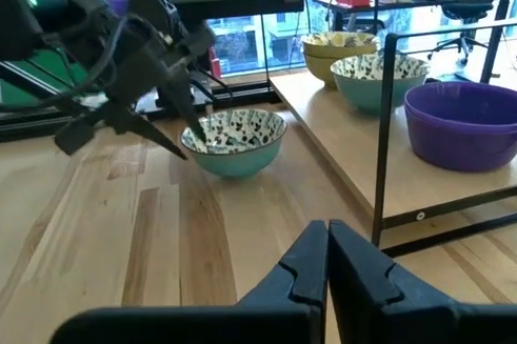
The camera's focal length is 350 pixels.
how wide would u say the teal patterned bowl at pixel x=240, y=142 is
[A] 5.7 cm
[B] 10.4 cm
[B]
